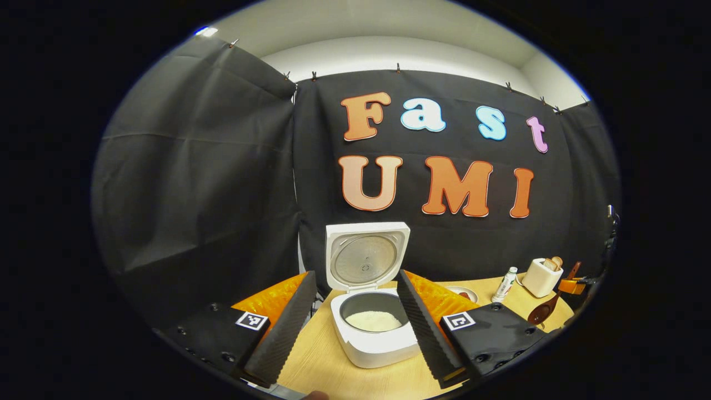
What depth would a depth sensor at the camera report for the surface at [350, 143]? About 91.3 cm.
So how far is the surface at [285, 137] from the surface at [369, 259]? About 86.9 cm.
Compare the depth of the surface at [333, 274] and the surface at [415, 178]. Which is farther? The surface at [415, 178].
